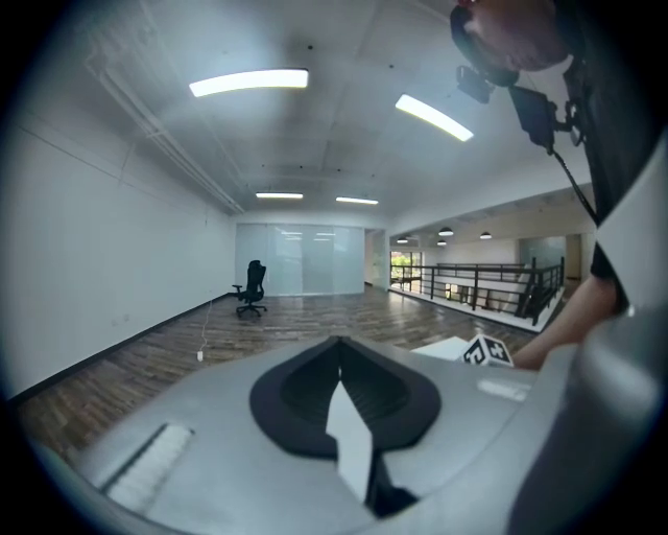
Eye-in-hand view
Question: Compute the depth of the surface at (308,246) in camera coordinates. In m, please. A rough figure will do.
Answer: ~4.74 m

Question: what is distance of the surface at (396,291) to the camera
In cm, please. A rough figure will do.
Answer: ~491 cm

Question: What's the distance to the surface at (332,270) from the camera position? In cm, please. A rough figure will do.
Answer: ~488 cm

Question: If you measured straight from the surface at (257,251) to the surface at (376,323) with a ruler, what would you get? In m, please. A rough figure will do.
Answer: ~3.79 m

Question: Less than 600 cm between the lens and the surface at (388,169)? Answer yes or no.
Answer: Yes

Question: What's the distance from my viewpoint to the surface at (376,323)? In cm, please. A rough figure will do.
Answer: ~253 cm

